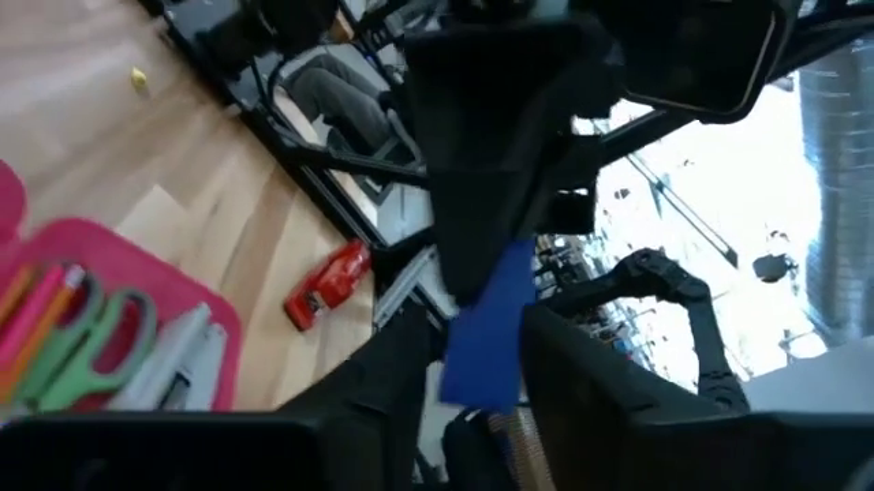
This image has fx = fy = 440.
Is less or more of the orange pencil located at [62, 299] found on the photo's left half than on its right half?
Answer: more
Turning the photo upside down by spinning it 180 degrees, on which side would the pink pencil located at [22, 329] appear, left or right?
Answer: right
Would cropping away the left half of the photo leave the green-handled scissors located at [62, 379] in it?
Answer: no
